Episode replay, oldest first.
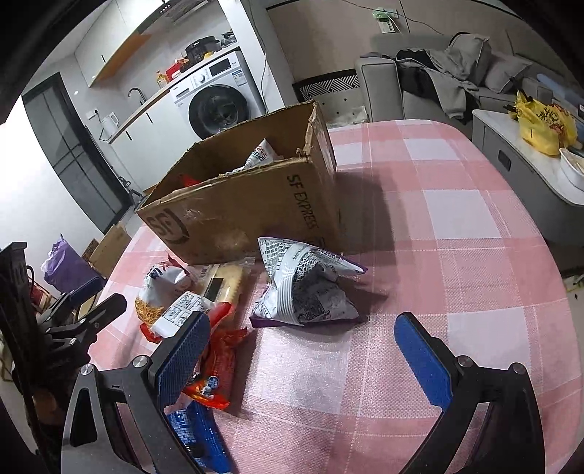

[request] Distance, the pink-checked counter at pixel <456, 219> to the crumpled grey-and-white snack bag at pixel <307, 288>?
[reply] About 7.4 inches.
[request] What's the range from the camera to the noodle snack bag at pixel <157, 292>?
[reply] About 8.1 inches.
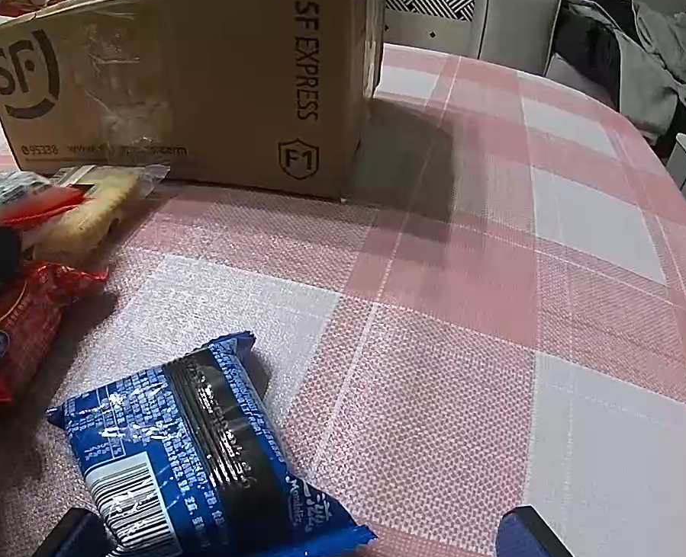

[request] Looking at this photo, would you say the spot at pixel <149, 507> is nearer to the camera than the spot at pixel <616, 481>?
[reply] Yes.
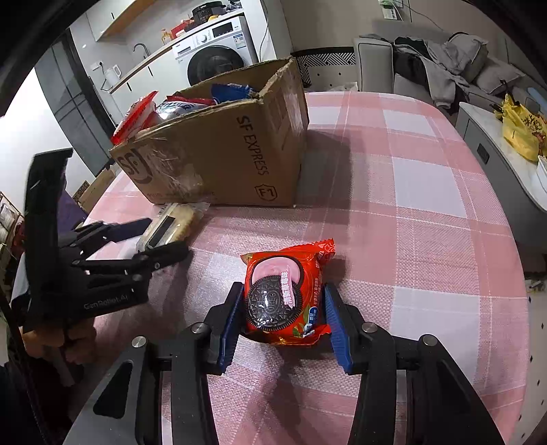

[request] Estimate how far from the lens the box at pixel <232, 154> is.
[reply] About 6.4 inches.
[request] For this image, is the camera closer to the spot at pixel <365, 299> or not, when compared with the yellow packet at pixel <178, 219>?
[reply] Yes.
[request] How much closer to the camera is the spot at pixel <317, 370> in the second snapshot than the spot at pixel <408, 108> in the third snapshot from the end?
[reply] 35.0 inches.
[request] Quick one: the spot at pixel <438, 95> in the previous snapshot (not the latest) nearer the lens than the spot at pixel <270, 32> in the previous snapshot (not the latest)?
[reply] No.
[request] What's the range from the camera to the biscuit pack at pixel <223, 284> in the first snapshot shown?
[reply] About 9.0 inches.
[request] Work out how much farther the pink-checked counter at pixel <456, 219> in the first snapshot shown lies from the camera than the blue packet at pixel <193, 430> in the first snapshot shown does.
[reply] About 3.2 inches.
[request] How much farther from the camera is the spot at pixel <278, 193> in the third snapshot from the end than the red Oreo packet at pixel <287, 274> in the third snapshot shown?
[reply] 2.8 inches.
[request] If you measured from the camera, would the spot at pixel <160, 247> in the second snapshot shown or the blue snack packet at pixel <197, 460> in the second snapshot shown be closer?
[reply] The blue snack packet at pixel <197, 460> in the second snapshot shown.
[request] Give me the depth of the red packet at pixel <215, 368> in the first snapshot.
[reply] About 6.0 inches.
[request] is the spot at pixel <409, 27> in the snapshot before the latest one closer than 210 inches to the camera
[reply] Yes.
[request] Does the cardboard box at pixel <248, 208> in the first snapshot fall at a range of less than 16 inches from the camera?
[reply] Yes.
